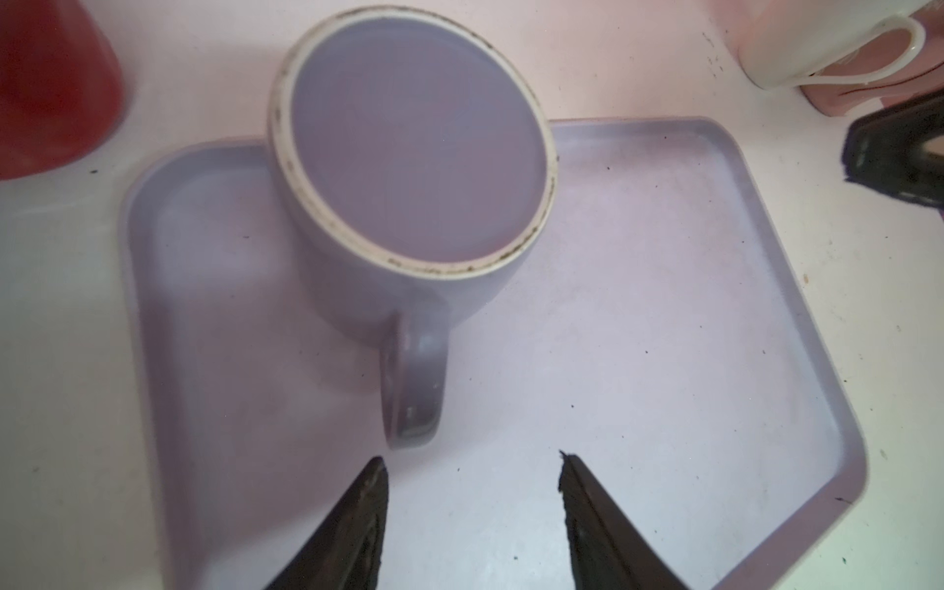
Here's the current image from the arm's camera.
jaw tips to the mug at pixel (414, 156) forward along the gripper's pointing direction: 3 centimeters.
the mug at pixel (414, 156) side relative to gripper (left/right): Left.
